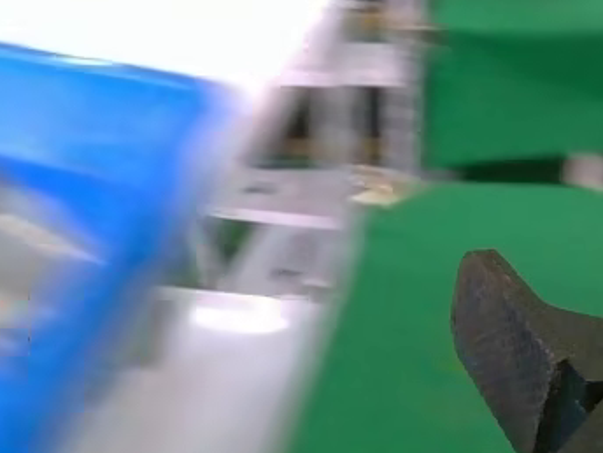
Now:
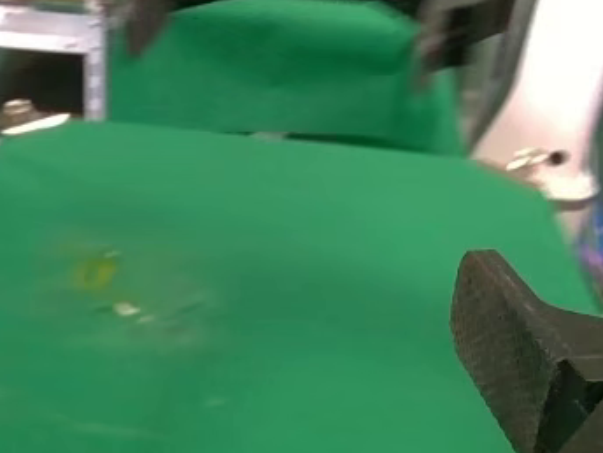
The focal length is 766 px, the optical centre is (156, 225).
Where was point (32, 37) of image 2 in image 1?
[334, 73]
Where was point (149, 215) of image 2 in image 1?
[560, 301]
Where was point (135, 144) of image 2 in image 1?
[515, 212]
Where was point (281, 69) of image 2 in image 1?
out of view
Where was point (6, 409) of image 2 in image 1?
out of view
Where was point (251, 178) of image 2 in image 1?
out of view
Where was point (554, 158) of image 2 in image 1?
out of view
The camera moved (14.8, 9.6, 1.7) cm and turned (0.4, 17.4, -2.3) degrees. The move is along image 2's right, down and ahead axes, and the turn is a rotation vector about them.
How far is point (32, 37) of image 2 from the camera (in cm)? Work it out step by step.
In image 1: (334, 73)
Lens distortion: small
Corrected for the turn = (334, 73) rotated by (-0.4, -17.4, 2.3) degrees = (104, 85)
Parallax in x = 104 - 32 = 72 px
Pixels from centre = 104 - 156 = -52 px
Depth = (focal length * move right - pixels from centre * move ahead) / parallax = (766 * 14.8 - (-52) * 1.7) / 72 = (11336.8 - (-88.4)) / 72 = 11425.2 / 72 = 158.7 cm
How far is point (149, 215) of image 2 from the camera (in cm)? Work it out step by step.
In image 1: (560, 301)
Lens distortion: small
Corrected for the turn = (560, 301) rotated by (-0.4, -17.4, 2.3) degrees = (294, 309)
Parallax in x = 294 - 149 = 145 px
Pixels from centre = 294 - 156 = 138 px
Depth = (focal length * move right - pixels from centre * move ahead) / parallax = (766 * 14.8 - 138 * 1.7) / 145 = (11336.8 - 234.6) / 145 = 11102.2 / 145 = 76.6 cm
